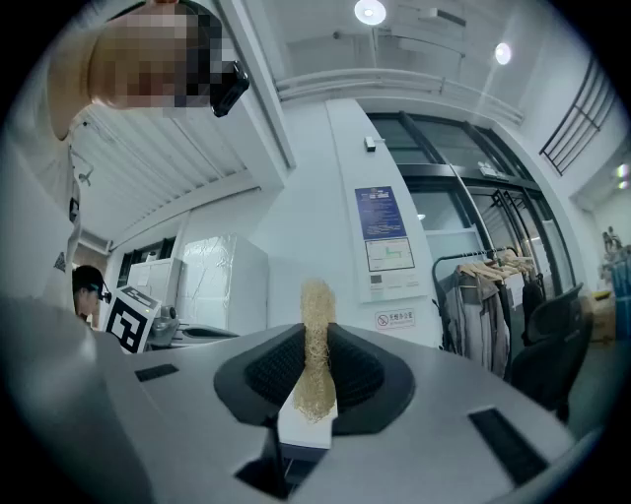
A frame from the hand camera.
[request] Guess how far the spot at pixel (349,142) is from the lens. Report lengths in millimeters. Leave out the unit.
[reply] 1385
[request] Estimate depth: the spot at pixel (285,131). Report lengths in millimeters. Leave out the unit.
[reply] 1065
[request] Work out how far the spot at pixel (269,150) is from the camera's viewpoint. Report lengths in millimeters. Leave out the unit.
[reply] 1011
